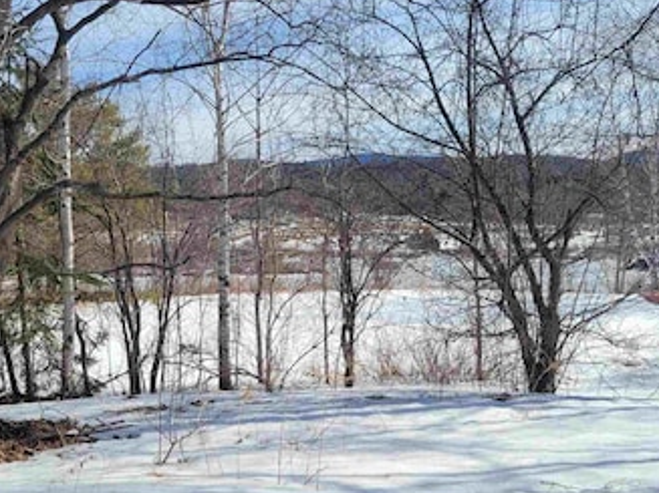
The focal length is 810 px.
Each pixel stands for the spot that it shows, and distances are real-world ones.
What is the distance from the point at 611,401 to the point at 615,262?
6164mm

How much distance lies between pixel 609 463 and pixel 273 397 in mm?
4858

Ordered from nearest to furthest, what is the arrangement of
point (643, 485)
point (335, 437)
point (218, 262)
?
point (643, 485) < point (335, 437) < point (218, 262)

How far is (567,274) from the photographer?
11944 mm

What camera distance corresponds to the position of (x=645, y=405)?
754cm

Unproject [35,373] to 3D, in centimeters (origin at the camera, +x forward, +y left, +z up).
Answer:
(1563, 553, -243)

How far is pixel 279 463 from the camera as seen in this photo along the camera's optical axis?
497 centimetres

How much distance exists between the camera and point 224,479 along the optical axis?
4.52m

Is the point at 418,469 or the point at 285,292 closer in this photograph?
the point at 418,469

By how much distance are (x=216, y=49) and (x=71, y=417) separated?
407cm

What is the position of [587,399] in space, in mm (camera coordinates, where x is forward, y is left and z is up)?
(8021, -2658, -1575)

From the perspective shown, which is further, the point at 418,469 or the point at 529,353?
the point at 529,353

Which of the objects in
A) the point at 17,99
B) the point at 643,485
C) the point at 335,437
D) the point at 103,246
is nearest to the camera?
the point at 643,485

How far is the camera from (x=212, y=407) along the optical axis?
8184 millimetres

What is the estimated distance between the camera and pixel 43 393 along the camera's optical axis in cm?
1586

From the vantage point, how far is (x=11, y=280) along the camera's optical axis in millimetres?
16557

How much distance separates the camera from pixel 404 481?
14.9 ft

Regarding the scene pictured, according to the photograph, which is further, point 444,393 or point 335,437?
point 444,393

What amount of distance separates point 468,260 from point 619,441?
23.5ft

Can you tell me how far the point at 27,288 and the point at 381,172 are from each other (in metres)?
7.59

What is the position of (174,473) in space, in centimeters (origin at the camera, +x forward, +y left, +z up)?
(476, 91, -135)

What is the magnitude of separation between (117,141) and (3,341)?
14.2ft

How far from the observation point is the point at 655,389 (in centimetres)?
1253
